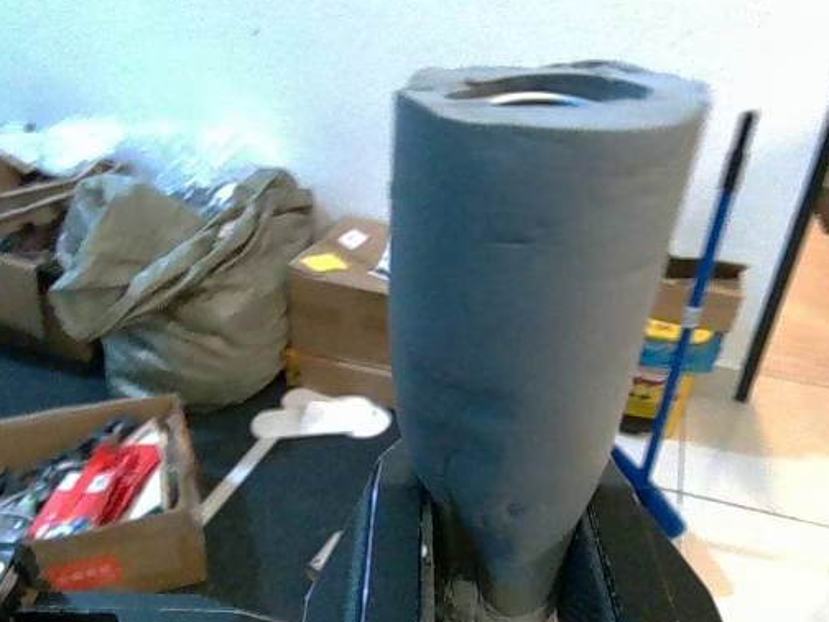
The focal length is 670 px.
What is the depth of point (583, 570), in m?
0.07
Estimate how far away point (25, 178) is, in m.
1.50
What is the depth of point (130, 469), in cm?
111.5
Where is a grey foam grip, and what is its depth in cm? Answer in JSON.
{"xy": [535, 209], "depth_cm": 5.5}
